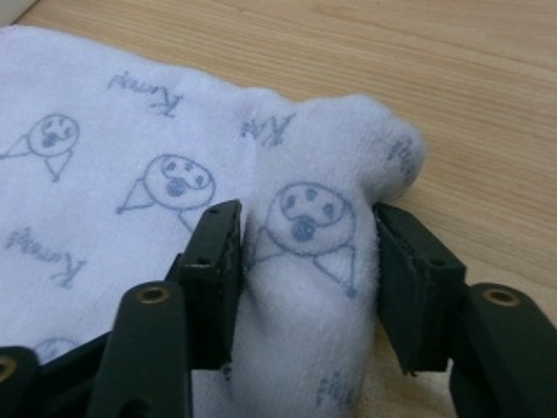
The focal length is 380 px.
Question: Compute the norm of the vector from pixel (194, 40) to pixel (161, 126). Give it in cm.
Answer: About 7.9 centimetres apart.

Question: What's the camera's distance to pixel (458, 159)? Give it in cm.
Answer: About 12.9 centimetres from the camera.

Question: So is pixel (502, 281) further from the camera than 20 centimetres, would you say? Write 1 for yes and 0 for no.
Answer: 0

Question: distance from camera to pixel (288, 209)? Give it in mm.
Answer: Around 84 millimetres.

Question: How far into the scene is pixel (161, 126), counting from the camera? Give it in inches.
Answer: Depth: 4.8 inches.

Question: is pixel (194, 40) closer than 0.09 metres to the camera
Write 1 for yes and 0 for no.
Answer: 0

